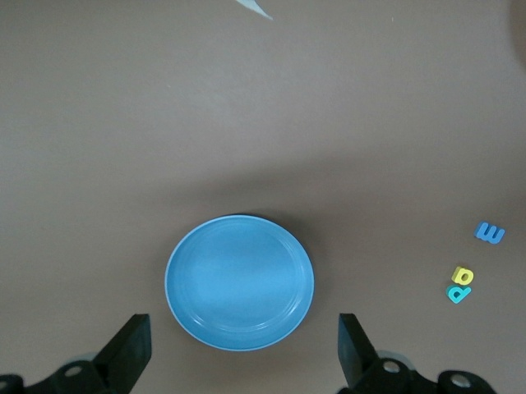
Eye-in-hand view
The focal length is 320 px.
Question: Ignore everything else; how wide is the blue plate at <240, 278>?
Answer: 196 millimeters.

Question: Give the depth of the blue plate at <240, 278> relative to the camera.
Answer: 441 millimeters.

